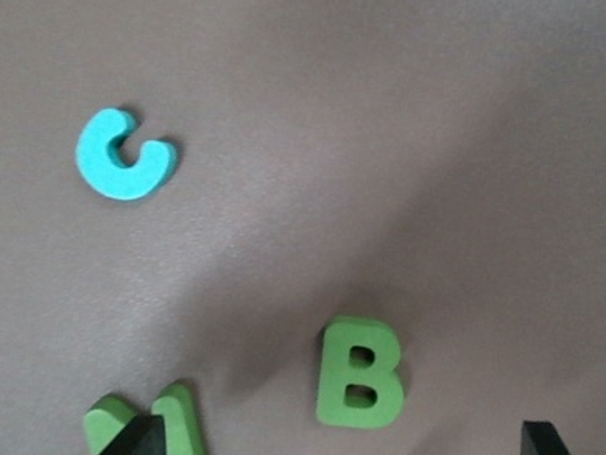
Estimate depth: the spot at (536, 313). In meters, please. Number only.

0.175

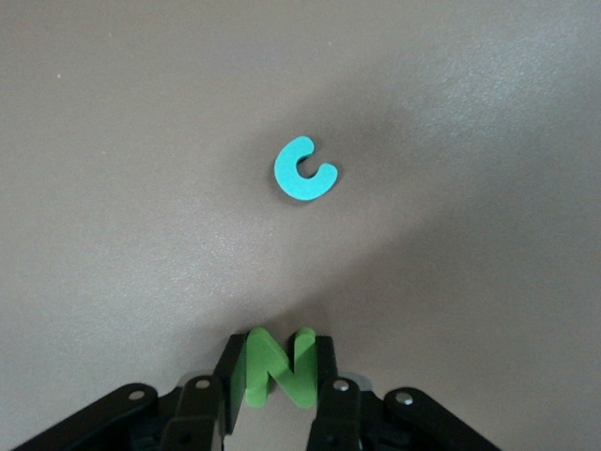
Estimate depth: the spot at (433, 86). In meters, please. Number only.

0.150

